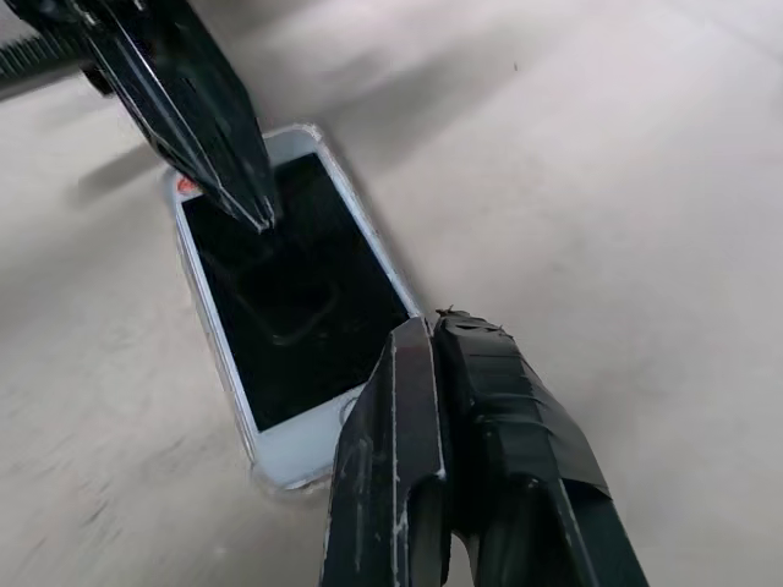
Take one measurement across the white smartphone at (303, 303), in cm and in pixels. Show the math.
Physical size: about 6.2 cm
Endpoints: (206, 336), (397, 273)
Size in the image = sqrt((397 - 206)^2 + (336 - 273)^2) = 201 px
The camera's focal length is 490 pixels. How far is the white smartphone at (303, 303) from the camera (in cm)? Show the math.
Depth = focal length * physical size / size in the image = 490 * 6.2 / 201 = 15.1 cm
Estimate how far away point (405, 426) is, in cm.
6.2
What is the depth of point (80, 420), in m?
0.139
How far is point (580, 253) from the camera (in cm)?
16.1
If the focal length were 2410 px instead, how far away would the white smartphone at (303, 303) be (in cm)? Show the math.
Depth = focal length * physical size / size in the image = 2410 * 6.2 / 201 = 74.3 cm
